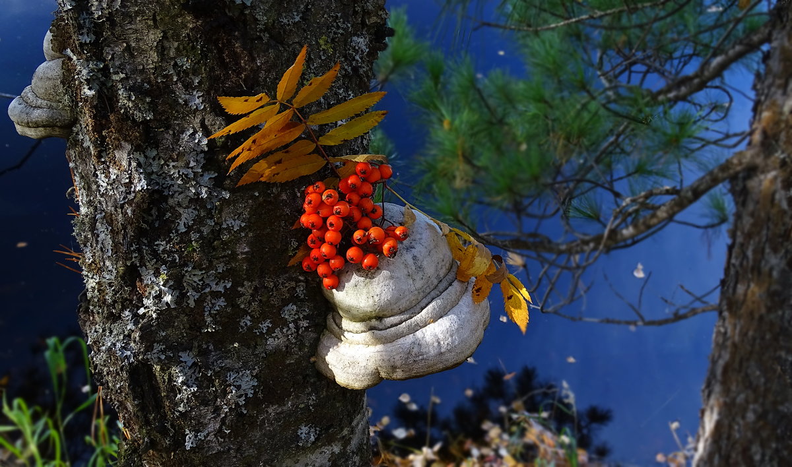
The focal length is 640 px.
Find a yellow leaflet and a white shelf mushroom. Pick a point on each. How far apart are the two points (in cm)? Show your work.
Yellow leaflet: at (274, 158), depth ≈ 35.2 cm
White shelf mushroom: at (401, 314), depth ≈ 37.3 cm
Offset in the image plane ≈ 11.3 cm
Depth offset = 37.3 - 35.2 = 2.1 cm
Straight-line distance = √(offset in the image plane² + depth offset²) = √(11.3² + 2.1²) = 11.5 cm
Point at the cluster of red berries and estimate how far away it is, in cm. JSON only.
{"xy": [345, 221], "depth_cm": 36.4}
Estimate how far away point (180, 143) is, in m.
0.357
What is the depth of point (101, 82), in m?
0.346
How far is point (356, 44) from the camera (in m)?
0.398
